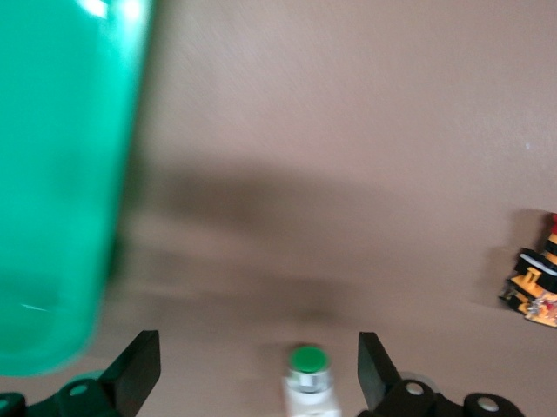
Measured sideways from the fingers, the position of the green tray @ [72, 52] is 9.5 centimeters to the left.
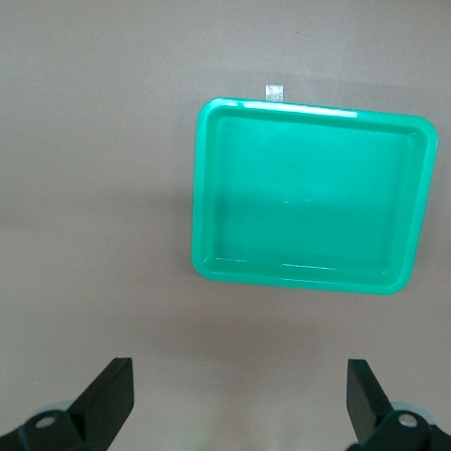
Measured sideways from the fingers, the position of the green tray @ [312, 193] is 8.2 centimeters to the right.
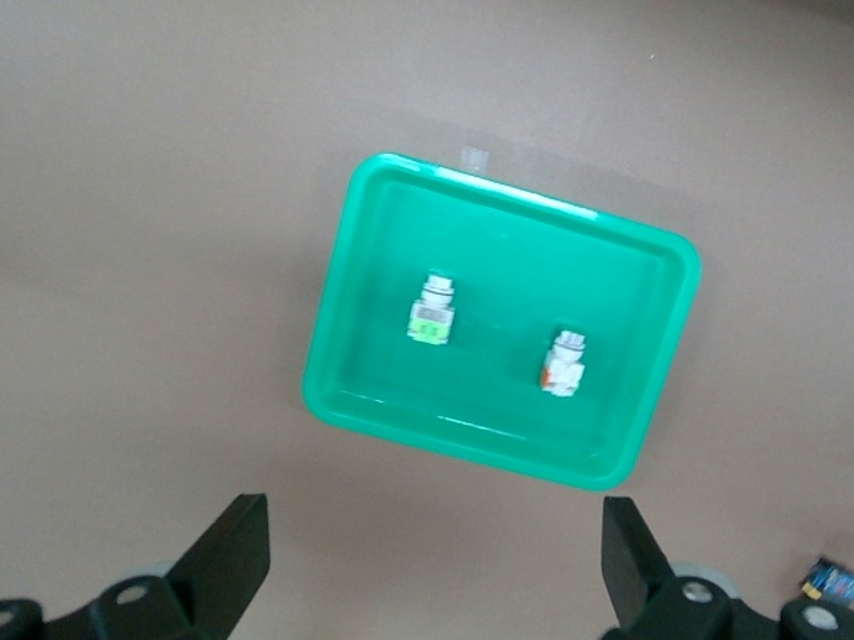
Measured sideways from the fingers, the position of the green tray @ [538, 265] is 7.2 centimeters to the right.
